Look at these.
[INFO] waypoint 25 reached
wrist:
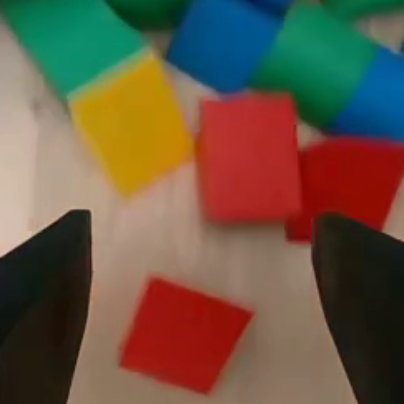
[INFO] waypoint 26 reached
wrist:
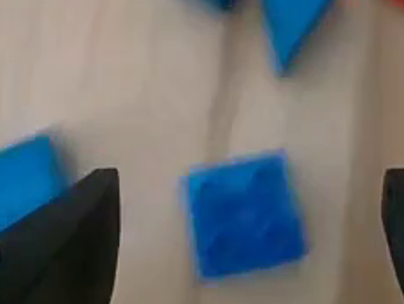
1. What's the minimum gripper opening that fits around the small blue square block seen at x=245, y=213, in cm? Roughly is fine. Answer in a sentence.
I'd say 3 cm.
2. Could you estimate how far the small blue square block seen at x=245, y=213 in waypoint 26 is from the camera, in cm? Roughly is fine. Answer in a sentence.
That's 17 cm.
